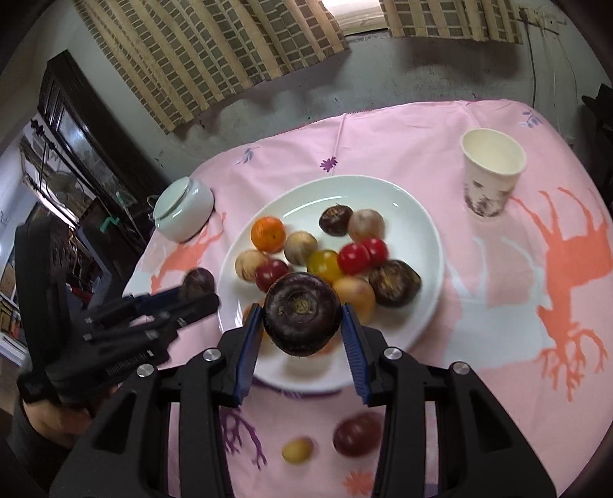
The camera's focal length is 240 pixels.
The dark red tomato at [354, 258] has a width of 2.9 cm.
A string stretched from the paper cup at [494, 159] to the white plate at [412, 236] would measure 13.4 cm.
